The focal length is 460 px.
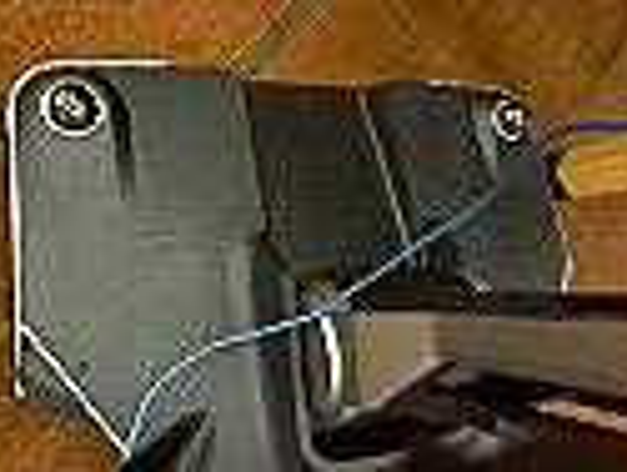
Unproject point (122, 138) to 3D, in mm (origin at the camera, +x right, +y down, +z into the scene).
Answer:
(-185, -95, 428)

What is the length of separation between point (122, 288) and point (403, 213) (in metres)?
0.336

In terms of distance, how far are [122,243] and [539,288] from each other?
0.513m

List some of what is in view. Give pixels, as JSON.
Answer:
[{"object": "blue cable", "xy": [358, 283]}]

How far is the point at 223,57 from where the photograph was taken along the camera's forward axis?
2.590 feet

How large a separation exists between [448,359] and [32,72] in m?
0.423

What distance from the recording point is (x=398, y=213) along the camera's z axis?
56.9 centimetres

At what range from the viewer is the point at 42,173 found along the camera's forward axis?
1.283ft

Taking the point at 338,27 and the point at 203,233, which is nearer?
the point at 203,233

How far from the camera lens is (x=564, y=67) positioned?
1148mm

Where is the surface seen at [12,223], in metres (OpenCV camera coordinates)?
(-0.261, -0.011, 0.375)

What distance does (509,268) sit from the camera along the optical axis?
0.598m

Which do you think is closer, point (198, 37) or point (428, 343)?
point (428, 343)

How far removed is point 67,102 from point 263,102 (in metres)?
0.222

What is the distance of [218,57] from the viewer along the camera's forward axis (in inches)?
31.03

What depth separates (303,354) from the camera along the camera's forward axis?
0.405m

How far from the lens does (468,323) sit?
0.966 ft

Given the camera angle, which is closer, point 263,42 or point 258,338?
point 258,338
